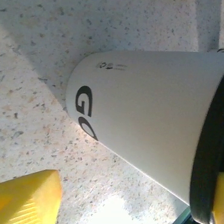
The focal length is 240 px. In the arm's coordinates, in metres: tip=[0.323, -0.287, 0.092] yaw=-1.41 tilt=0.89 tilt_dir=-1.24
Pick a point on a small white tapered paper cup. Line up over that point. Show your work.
Small white tapered paper cup: pixel (148, 115)
Spot straight below the gripper: (29, 124)
Gap right in the picture ≈ 0.017 m
Gap up in the picture ≈ 0.023 m
Picture right, in the arm's axes = (cos(yaw), sin(yaw)) = (cos(-1.41), sin(-1.41)) = (0.160, -0.987)
Picture up, in the arm's axes = (-sin(yaw), cos(yaw)) = (0.987, 0.160)
Move = gap right × picture right + gap up × picture up = 0.017 × (0.160, -0.987) + 0.023 × (0.987, 0.160) = (0.025, -0.013) m
Goal = tip + move = (0.323, -0.287) + (0.025, -0.013) = (0.348, -0.300) m
Length of the move = √(0.025² + (-0.013)²) = 0.028 m
Lined up to begin with (within 0.02 m)? 0.028 ≥ 0.02, so no
